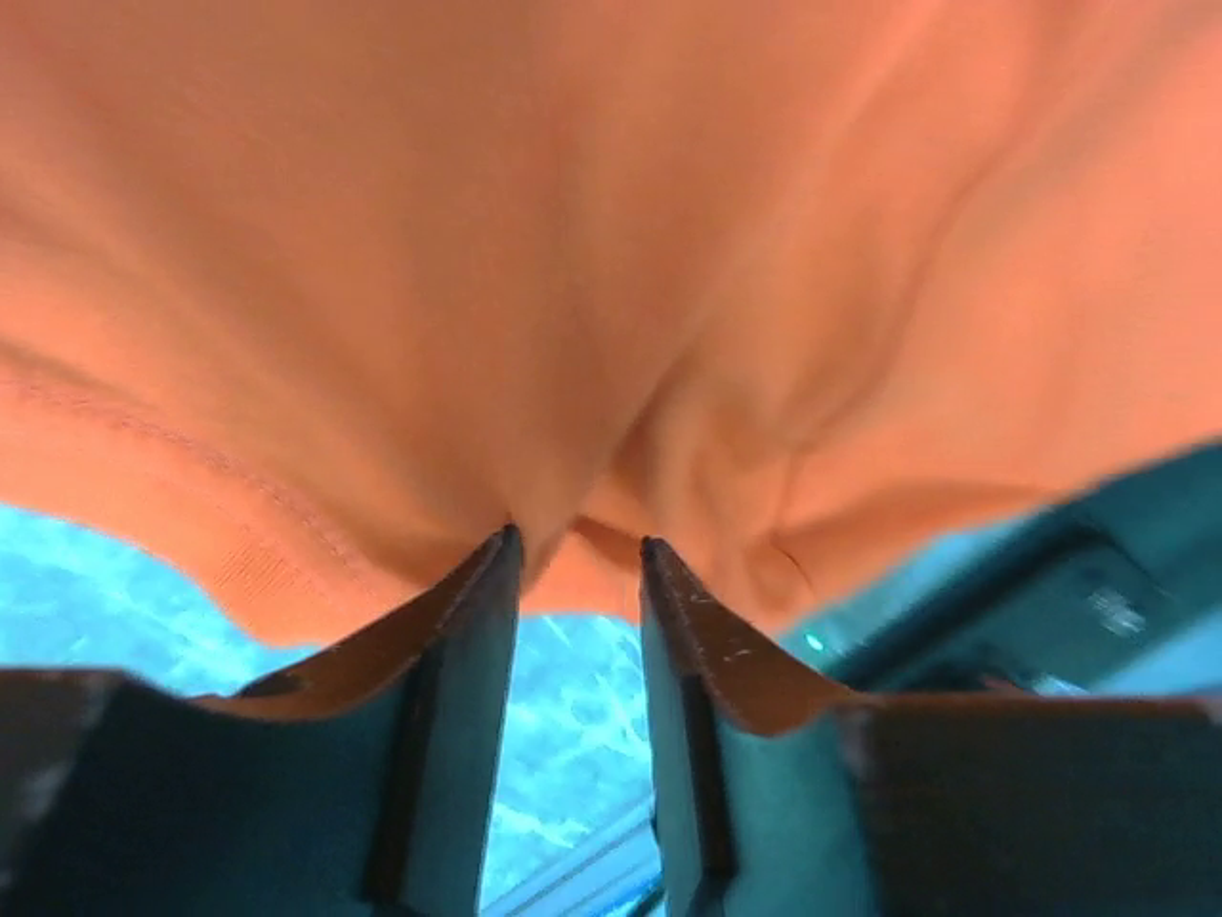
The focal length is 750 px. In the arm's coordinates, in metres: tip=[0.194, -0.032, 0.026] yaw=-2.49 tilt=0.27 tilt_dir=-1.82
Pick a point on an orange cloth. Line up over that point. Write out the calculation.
Orange cloth: at (787, 287)
Where the gripper would land: (565, 496)
Gap right in the picture ≈ 0.046 m
Gap up in the picture ≈ 0.043 m
Picture right, in the arm's axes = (cos(yaw), sin(yaw)) = (cos(-2.49), sin(-2.49)) = (-0.795, -0.606)
Picture up, in the arm's axes = (-sin(yaw), cos(yaw)) = (0.606, -0.795)
Move = gap right × picture right + gap up × picture up = 0.046 × (-0.795, -0.606) + 0.043 × (0.606, -0.795) = (-0.011, -0.062) m
Goal = tip + move = (0.194, -0.032) + (-0.011, -0.062) = (0.183, -0.094) m
Distance to move = √((-0.011)² + (-0.062)²) = 0.063 m
Lined up before moving (within 0.02 m)? 0.063 ≥ 0.02, so no
